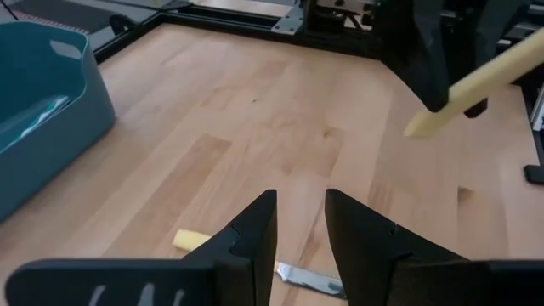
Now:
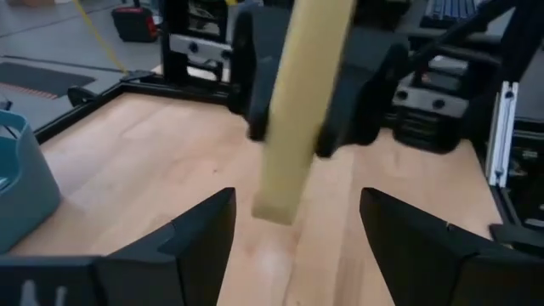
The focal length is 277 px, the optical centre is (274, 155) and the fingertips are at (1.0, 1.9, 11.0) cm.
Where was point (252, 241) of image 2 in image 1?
[289, 164]
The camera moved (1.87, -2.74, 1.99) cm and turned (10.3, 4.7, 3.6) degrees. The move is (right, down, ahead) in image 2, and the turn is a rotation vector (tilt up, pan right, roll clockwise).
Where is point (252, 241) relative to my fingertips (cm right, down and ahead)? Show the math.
In image 1: (289, 164)
Lens distortion: small
Without the rotation = (289, 164) rotated by (-10.3, -4.7, -3.6) degrees = (268, 214)
Shift in y = 214 − 241 = -27 px
Pixels from centre = 214 − 155 = 59 px
Depth = (focal length × move down − pixels from centre × move ahead) / shift = (277 × (-2.74) − 59 × 1.99) / (-27) = (-758.98 − 117.41) / (-27) = -876.39 / (-27) = 32.5 cm
Right of the camera = (x − centre x) × depth / focal length = (252 − 274) × 32.5 / 277 = -2.6 cm
Down from the camera = (y − centre y) × depth / focal length = (241 − 155) × 32.5 / 277 = 10.1 cm
Offset = (right, down, depth) − fingertips = (-2.6, 10.1, 32.5) − (1.0, 1.9, 11.0) = (-3.6, 8.2, 21.5) cm
If I closed now, would that point be between the fingertips? no
